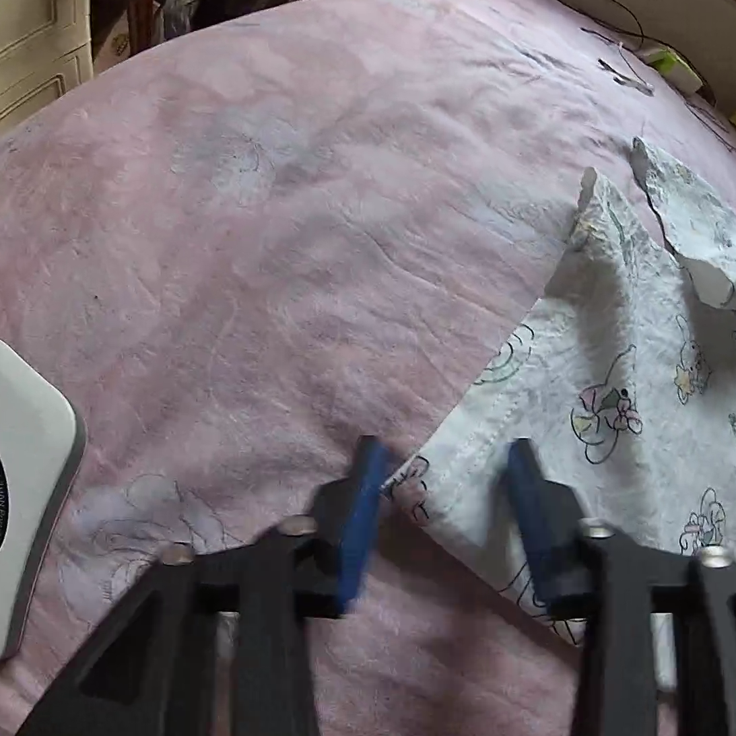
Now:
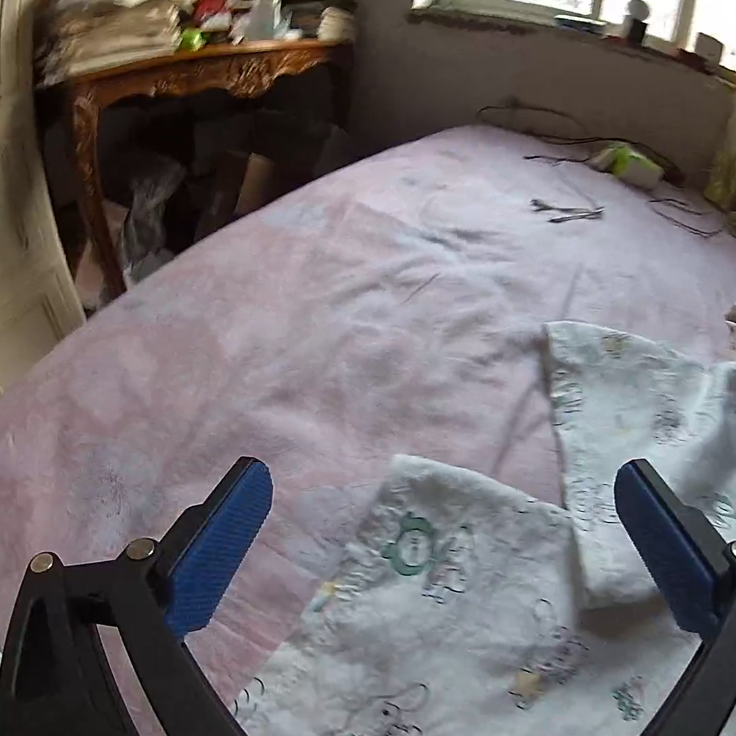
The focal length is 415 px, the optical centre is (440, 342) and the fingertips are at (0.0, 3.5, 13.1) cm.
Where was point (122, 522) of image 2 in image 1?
[262, 176]
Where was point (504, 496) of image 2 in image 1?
[645, 233]
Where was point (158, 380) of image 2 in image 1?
[297, 71]
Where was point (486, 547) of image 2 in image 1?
[639, 263]
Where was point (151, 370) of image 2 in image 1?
[284, 65]
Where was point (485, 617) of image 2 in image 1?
[648, 314]
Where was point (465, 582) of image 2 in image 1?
[632, 283]
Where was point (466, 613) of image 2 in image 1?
[637, 307]
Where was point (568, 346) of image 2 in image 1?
[655, 157]
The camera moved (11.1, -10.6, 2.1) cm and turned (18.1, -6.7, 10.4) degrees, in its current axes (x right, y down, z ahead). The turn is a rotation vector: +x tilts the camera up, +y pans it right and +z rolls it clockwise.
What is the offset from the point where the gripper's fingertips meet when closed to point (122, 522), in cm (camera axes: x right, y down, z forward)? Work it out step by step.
In image 1: (262, 176)
Lens distortion: too large to triangulate
Depth by eye ≈ 16.1 cm
Right of the camera ≈ -17.5 cm
Down from the camera ≈ 9.8 cm
From the fingertips = (right, down, depth) - fingertips = (-17.5, 9.8, 16.1) - (0.0, 3.5, 13.1) = (-17.5, 6.3, 3.0) cm
If I closed now, would that point be between the fingertips? no
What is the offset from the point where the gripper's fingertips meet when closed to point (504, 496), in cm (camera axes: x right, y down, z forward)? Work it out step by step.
In image 1: (645, 233)
Lens distortion: too large to triangulate
Depth by eye ≈ 20.8 cm
Right of the camera ≈ 3.4 cm
Down from the camera ≈ 8.2 cm
From the fingertips = (right, down, depth) - fingertips = (3.4, 8.2, 20.8) - (0.0, 3.5, 13.1) = (3.4, 4.7, 7.7) cm
If I closed now, would that point be between the fingertips? no
